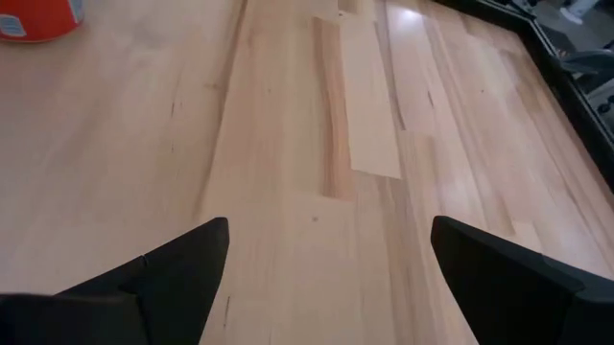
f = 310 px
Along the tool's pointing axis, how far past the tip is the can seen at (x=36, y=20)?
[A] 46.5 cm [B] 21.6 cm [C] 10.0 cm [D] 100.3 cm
[C] 10.0 cm
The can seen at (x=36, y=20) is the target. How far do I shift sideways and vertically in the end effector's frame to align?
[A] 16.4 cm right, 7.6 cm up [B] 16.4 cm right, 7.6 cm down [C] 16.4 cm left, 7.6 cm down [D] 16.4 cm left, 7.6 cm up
[D] 16.4 cm left, 7.6 cm up
